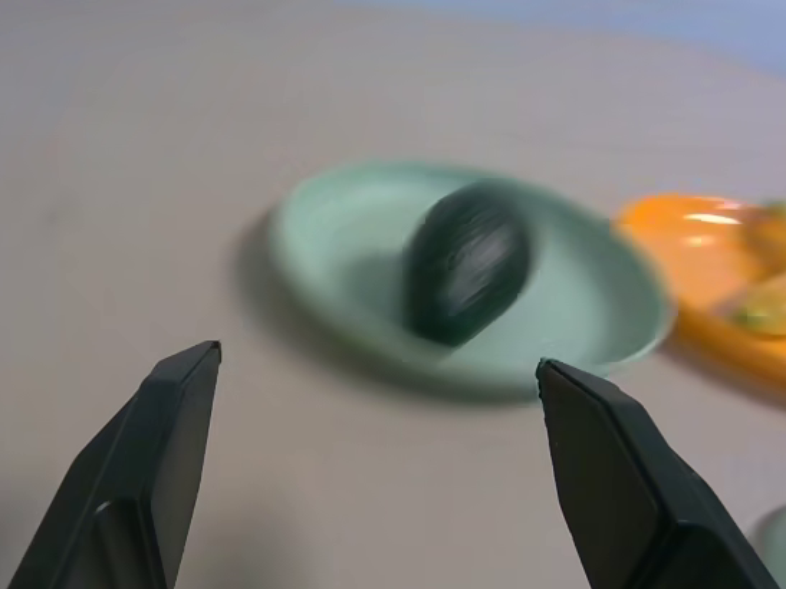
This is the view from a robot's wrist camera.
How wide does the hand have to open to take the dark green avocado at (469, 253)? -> 5.1 cm, roughly.
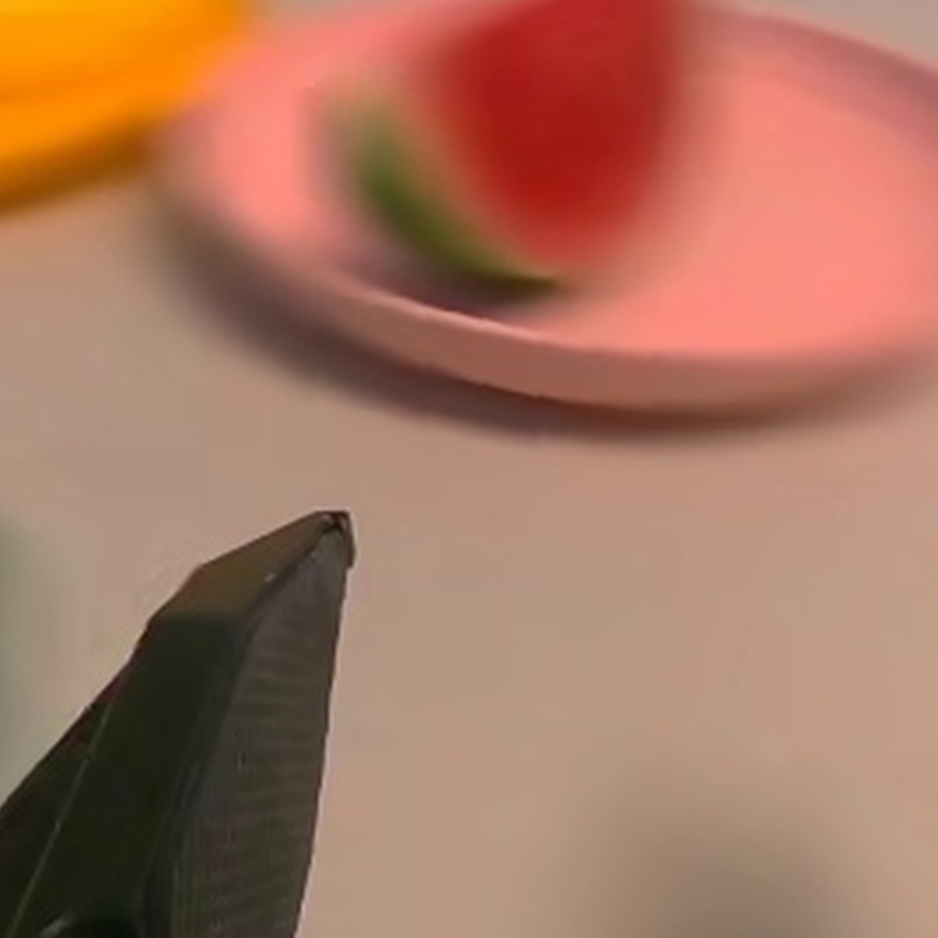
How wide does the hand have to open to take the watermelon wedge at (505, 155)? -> 5.6 cm, roughly.
